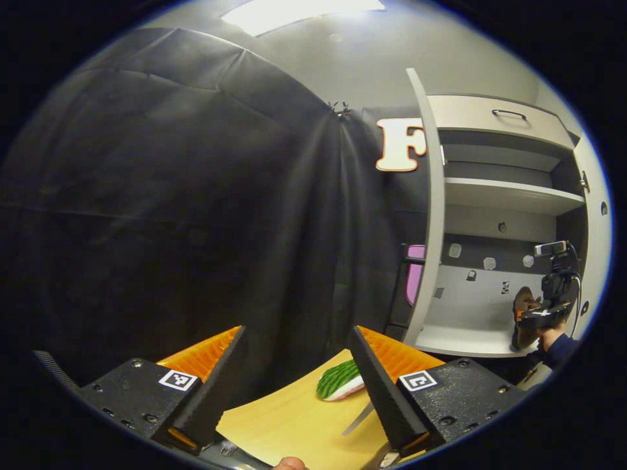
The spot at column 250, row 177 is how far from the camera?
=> Around 480 millimetres.
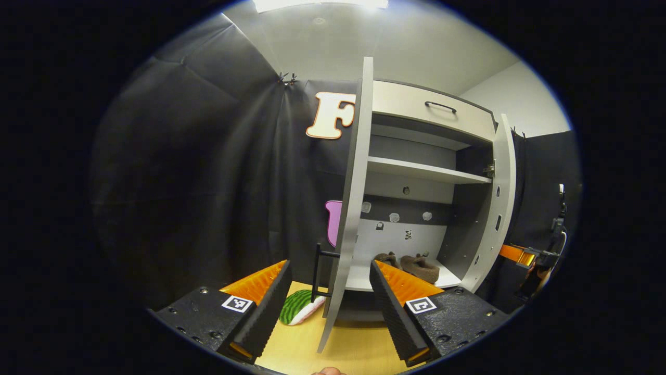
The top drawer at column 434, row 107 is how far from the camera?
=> Around 385 millimetres.
